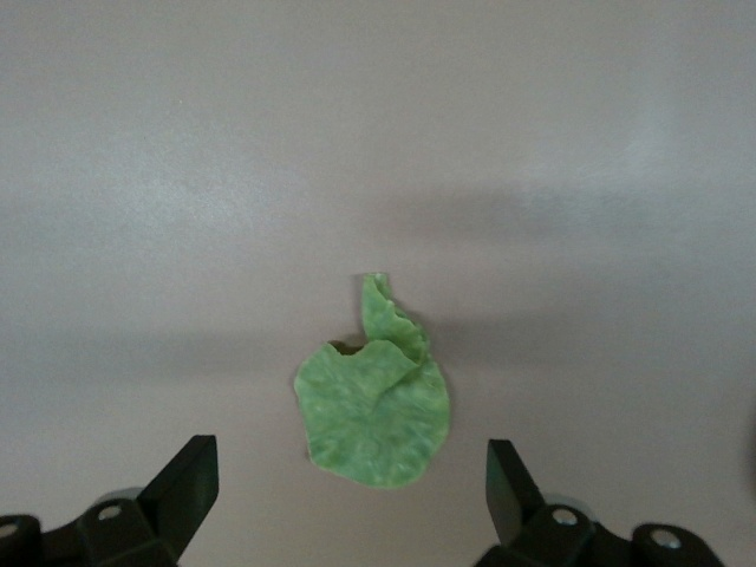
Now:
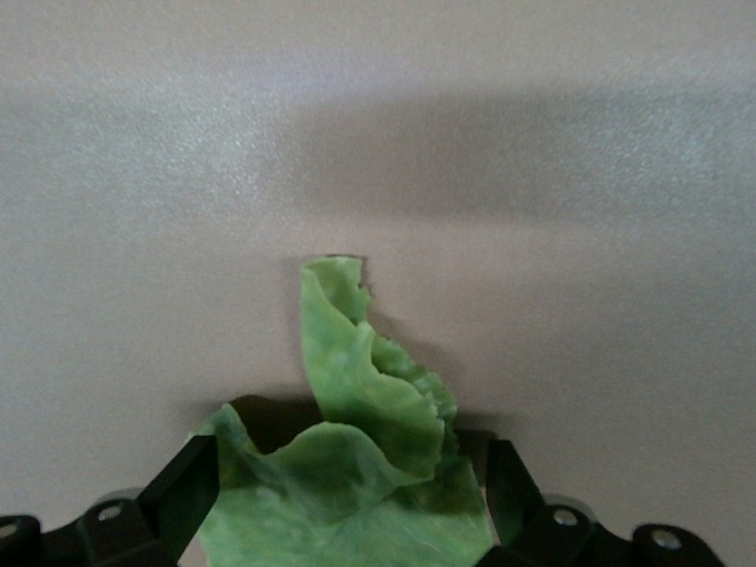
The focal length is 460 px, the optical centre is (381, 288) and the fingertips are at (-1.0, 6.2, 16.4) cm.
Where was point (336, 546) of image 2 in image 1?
[374, 415]
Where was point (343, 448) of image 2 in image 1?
[382, 352]
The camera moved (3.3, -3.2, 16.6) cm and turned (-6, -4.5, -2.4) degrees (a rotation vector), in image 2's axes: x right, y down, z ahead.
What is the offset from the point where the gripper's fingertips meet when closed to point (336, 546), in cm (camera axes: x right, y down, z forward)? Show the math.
Same point in image 1: (374, 415)
Lens distortion: small
With the camera's turn undone = (374, 415) rotated by (6, 4.5, 2.4) degrees = (406, 365)
Shift in y = 365 - 546 = -181 px
Pixels from centre = 365 - 288 = 77 px
Depth = (focal length * move down - pixels from centre * move ahead) / shift = (460 * (-3.2) - 77 * 16.6) / (-181) = (-1472 - 1278.2) / (-181) = -2750.2 / (-181) = 15.2 cm
Right of the camera = (x - centre x) * depth / focal length = (336 - 381) * 15.2 / 460 = -1.5 cm
Down from the camera = (y - centre y) * depth / focal length = (546 - 288) * 15.2 / 460 = 8.5 cm
From the fingertips = (right, down, depth) - fingertips = (-1.5, 8.5, 15.2) - (-1.0, 6.2, 16.4) = (-0.5, 2.3, -1.2) cm
Would the fingertips close on that exact spot? no
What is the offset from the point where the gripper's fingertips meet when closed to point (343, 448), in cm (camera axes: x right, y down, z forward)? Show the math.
Same point in image 1: (382, 352)
Lens distortion: small
With the camera's turn undone = (382, 352) rotated by (6, 4.5, 2.4) degrees = (416, 304)
Shift in y = 304 - 448 = -144 px
Pixels from centre = 304 - 288 = 16 px
Depth = (focal length * move down - pixels from centre * move ahead) / shift = (460 * (-3.2) - 16 * 16.6) / (-144) = (-1472 - 265.6) / (-144) = -1737.6 / (-144) = 12.1 cm
Right of the camera = (x - centre x) * depth / focal length = (343 - 381) * 12.1 / 460 = -1.0 cm
Down from the camera = (y - centre y) * depth / focal length = (448 - 288) * 12.1 / 460 = 4.2 cm
From the fingertips = (right, down, depth) - fingertips = (-1.0, 4.2, 12.1) - (-1.0, 6.2, 16.4) = (0.0, -2.0, -4.3) cm
Would the fingertips close on that exact spot? no
